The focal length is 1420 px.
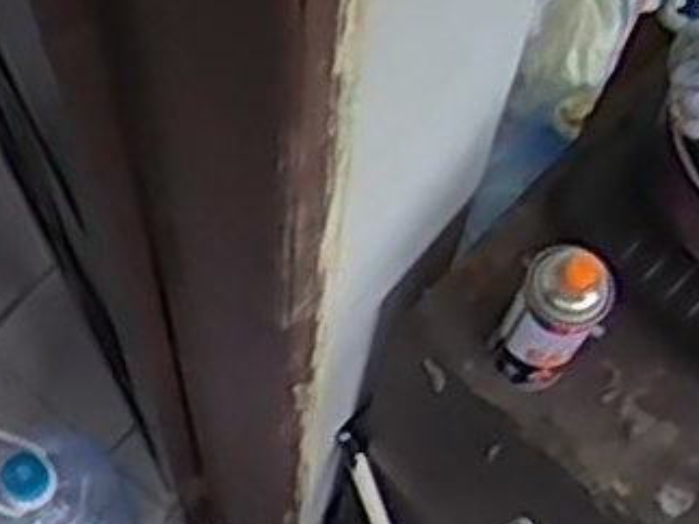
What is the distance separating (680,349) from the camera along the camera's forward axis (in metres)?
1.277

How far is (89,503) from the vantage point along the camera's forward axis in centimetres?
196.6

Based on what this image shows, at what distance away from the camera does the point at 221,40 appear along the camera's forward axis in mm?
711

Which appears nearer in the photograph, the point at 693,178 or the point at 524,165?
the point at 693,178

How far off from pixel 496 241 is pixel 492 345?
9.4cm

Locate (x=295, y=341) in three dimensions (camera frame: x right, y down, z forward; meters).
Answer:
(-0.042, 0.061, 1.099)

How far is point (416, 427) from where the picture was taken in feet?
4.676

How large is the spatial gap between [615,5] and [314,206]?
1.481 metres

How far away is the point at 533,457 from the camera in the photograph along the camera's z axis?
4.120 ft

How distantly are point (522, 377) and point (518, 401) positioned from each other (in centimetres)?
2.4

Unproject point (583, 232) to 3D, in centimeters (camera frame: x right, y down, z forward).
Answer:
(20.1, -2.5, 122.8)

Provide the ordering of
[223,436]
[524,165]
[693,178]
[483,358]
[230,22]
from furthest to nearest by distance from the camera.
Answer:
[524,165], [223,436], [483,358], [693,178], [230,22]

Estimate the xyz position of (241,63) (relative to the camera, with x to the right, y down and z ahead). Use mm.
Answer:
(-55, -100, 723)

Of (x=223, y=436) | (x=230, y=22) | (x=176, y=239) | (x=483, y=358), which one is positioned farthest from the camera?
(x=223, y=436)

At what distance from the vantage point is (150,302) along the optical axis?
122.9 cm

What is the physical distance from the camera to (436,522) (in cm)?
155.8

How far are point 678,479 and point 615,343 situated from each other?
0.438ft

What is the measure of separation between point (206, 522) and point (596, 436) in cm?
95.1

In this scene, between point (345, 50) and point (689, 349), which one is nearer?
point (345, 50)

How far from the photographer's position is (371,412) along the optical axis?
1492mm

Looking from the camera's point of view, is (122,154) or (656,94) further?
(656,94)

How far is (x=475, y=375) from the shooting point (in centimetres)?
125.9

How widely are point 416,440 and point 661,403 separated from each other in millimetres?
258
